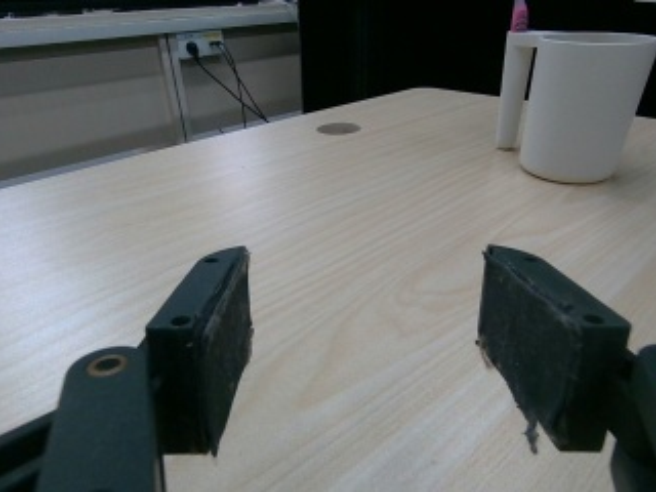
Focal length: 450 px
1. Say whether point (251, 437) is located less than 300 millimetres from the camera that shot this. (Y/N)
Y
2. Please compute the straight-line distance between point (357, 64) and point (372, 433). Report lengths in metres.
~1.418 metres
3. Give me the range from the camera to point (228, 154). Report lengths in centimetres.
~42.2 centimetres
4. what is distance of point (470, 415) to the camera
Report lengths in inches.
~6.1 inches
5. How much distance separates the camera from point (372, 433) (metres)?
~0.151 metres
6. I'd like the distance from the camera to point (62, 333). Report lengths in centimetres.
~20.3 centimetres
